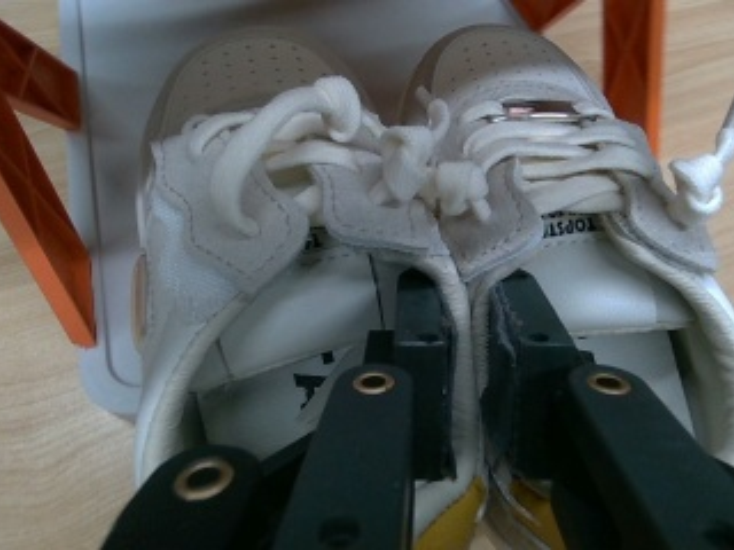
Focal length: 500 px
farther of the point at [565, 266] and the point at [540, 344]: the point at [565, 266]
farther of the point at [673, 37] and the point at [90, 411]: the point at [673, 37]
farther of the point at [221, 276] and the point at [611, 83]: the point at [611, 83]
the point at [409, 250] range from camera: 9.0 centimeters
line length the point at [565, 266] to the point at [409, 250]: 3.2 centimeters
